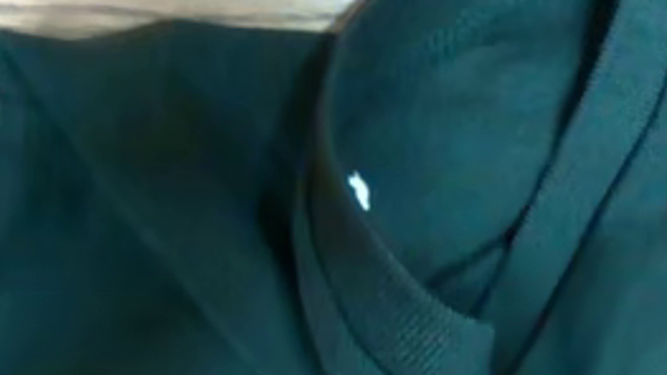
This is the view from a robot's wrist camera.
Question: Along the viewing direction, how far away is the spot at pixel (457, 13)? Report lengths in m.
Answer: 0.167 m

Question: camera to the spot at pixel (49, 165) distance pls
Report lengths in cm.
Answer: 17.9 cm

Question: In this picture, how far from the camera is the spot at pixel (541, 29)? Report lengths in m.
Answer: 0.168 m

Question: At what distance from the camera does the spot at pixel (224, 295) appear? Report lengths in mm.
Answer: 175 mm

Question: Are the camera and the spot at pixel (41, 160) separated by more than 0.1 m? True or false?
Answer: true

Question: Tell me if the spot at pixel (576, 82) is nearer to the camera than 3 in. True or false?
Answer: false

